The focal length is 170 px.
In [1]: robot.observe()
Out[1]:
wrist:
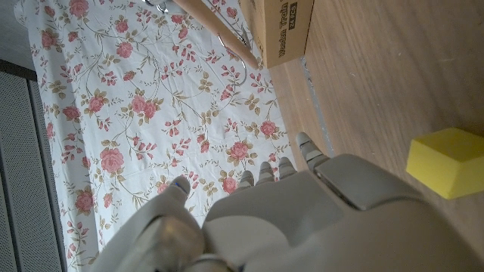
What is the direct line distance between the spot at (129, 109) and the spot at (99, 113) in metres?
approximately 0.108 m
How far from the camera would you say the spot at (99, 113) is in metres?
approximately 0.613 m
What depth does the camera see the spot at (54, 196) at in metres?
approximately 1.186 m
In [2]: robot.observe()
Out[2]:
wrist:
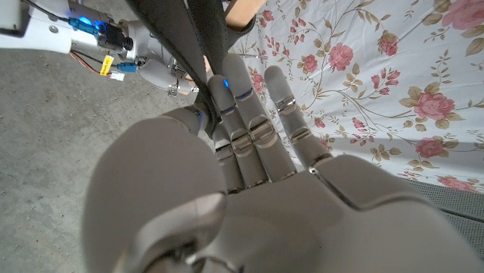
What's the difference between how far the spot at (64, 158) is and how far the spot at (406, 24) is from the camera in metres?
approximately 0.222 m
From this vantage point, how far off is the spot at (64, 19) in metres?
approximately 0.212 m
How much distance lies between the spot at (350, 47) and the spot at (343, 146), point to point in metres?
approximately 0.304 m
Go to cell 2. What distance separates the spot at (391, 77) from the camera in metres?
approximately 0.385 m
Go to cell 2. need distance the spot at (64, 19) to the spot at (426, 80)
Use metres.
approximately 0.618 m
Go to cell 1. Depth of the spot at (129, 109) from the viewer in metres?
approximately 0.609 m
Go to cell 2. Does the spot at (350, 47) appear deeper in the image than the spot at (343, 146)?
no
